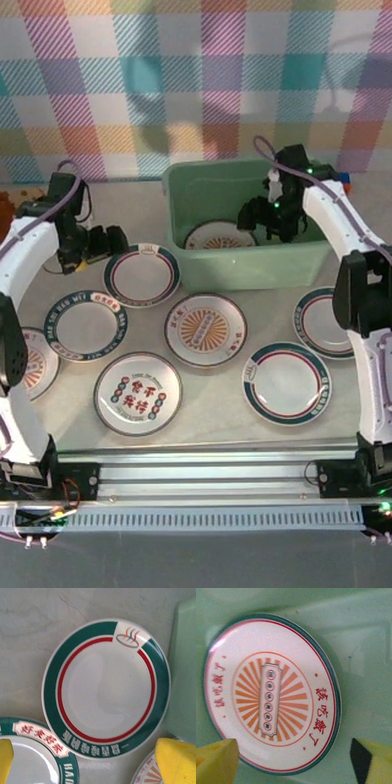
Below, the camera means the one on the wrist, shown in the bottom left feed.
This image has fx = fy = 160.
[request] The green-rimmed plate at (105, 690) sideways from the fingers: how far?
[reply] 3 centimetres to the right
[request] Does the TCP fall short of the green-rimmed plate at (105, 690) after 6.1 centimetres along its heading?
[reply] yes
